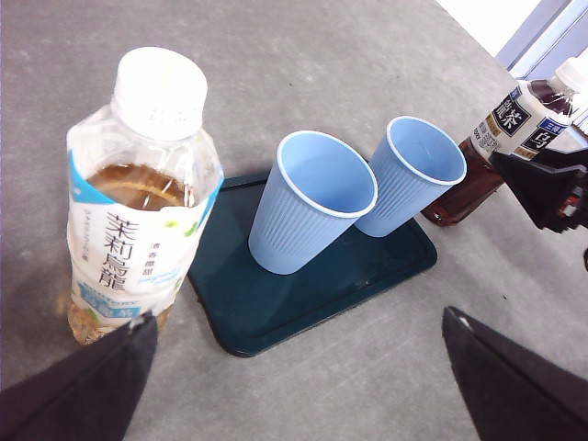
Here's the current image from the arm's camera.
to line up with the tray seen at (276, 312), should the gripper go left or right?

left

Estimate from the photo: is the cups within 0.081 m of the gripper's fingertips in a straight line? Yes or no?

no

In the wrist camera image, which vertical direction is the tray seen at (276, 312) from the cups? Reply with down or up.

down

